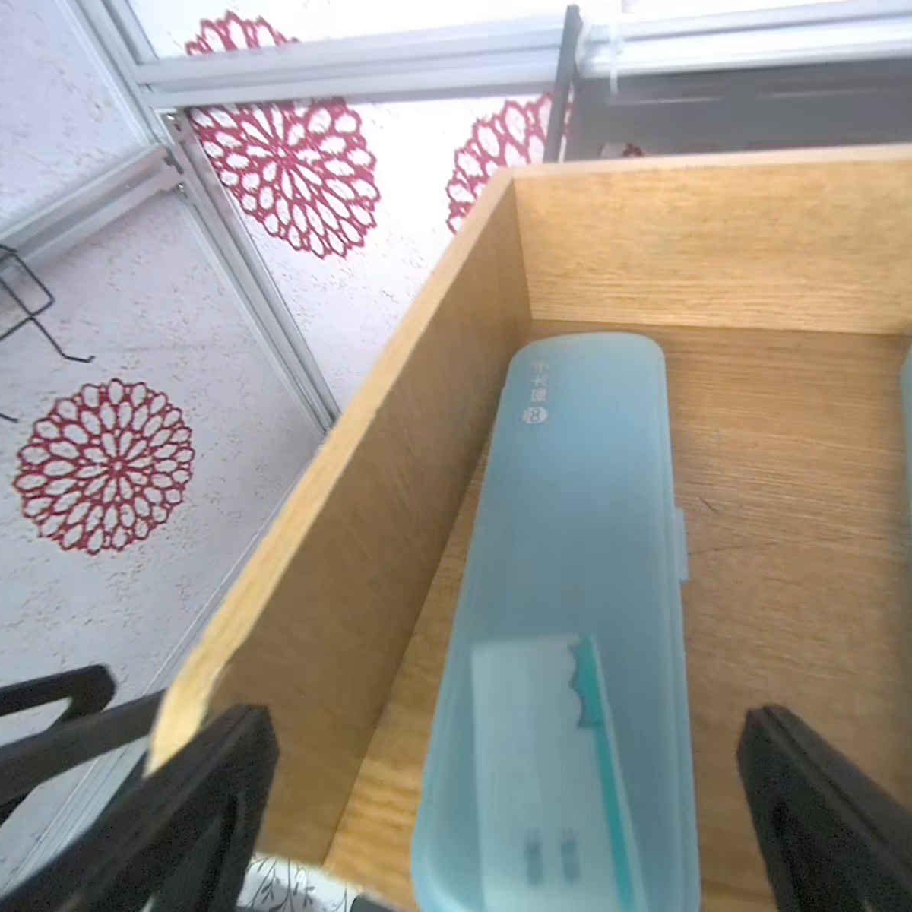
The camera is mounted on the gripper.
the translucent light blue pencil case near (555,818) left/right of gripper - Right.
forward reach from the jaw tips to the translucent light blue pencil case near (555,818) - 15 mm.
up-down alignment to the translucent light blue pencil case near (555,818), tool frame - 49 mm down.
